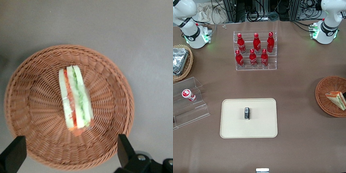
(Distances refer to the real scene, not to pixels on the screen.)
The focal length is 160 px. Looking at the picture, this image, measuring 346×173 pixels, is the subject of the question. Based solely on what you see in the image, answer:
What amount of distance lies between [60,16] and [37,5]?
0.193ft

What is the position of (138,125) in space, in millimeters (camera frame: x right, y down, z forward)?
(136, 102, 406)

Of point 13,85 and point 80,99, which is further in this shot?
point 13,85

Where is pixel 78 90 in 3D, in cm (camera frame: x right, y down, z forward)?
(-1.7, 0.7, 31.8)

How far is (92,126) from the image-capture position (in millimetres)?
392

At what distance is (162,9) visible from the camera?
14.11 inches

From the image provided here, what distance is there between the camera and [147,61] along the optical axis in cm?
37.9

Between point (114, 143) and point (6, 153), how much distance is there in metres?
0.287

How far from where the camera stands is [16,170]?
0.127 meters

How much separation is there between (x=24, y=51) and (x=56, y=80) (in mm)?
109

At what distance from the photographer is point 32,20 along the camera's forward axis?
1.258ft

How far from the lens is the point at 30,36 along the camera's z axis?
15.33 inches

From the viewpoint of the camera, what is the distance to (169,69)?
1.241 feet

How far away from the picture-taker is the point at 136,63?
1.251 feet

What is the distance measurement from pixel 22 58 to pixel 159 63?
1.127 ft

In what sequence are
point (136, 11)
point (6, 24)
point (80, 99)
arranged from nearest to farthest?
1. point (80, 99)
2. point (136, 11)
3. point (6, 24)

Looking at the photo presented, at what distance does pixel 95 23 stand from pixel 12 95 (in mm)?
257

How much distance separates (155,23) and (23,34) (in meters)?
0.320

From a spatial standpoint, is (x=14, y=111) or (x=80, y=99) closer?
(x=80, y=99)

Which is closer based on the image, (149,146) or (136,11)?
(136,11)

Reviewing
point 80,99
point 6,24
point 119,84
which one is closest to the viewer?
point 80,99

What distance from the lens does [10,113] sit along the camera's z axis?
0.369 meters

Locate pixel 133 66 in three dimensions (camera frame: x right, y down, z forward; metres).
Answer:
(0.116, -0.049, 0.383)
